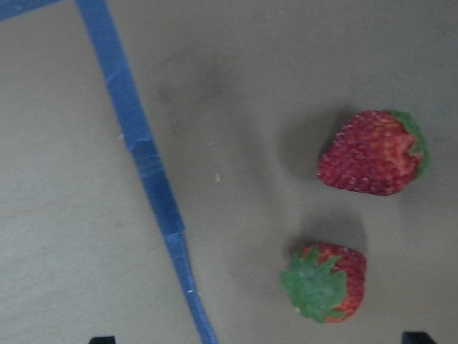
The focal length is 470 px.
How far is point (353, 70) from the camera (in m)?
0.183
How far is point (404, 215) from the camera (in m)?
0.202
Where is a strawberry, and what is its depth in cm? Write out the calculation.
Pixel: (377, 154)
Edge pixels: (332, 144), (428, 159)
Span in pixels = sqrt((428 - 332)**2 + (159 - 144)**2) = 97 px
Actual span ~ 3.4 cm
Distance from the camera = focal length * actual span / span in pixels = 470 * 3.4 / 97 = 16.5 cm
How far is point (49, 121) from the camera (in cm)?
17.4
